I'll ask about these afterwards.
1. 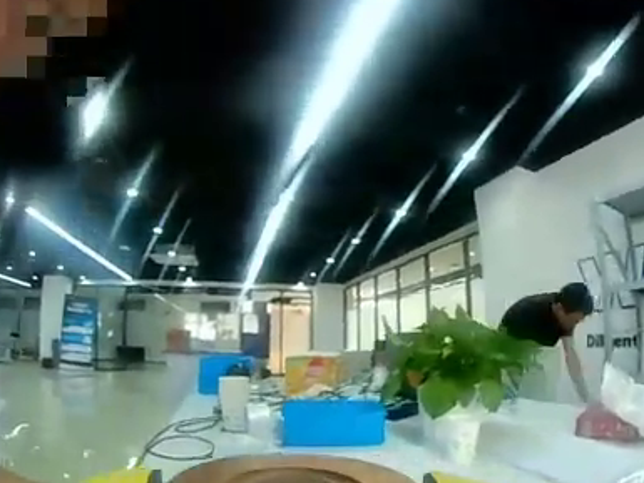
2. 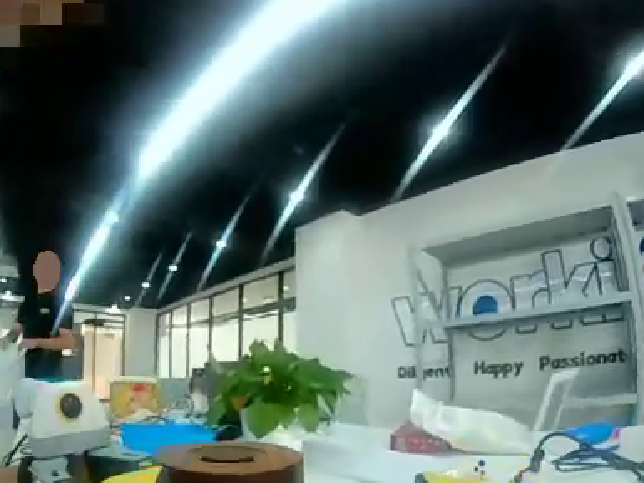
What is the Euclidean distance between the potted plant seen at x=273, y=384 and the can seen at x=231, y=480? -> about 0.73 m
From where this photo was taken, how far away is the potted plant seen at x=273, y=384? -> about 0.80 m
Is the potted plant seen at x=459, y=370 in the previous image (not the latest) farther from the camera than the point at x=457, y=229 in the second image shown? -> nope
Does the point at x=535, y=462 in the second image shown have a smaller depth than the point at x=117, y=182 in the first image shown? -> yep
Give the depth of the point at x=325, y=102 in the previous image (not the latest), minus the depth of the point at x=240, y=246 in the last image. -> -2.62 m
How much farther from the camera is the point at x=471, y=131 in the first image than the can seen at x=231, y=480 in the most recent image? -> 2.94 m
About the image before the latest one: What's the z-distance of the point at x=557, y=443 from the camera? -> about 0.52 m
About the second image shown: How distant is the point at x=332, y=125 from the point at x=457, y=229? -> about 1.37 m
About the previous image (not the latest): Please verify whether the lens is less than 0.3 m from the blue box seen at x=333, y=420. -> nope
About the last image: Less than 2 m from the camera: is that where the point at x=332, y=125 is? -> nope
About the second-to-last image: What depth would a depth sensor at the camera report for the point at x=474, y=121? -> about 2.92 m
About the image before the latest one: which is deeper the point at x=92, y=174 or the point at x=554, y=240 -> the point at x=92, y=174
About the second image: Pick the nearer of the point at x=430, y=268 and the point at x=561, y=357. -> the point at x=561, y=357
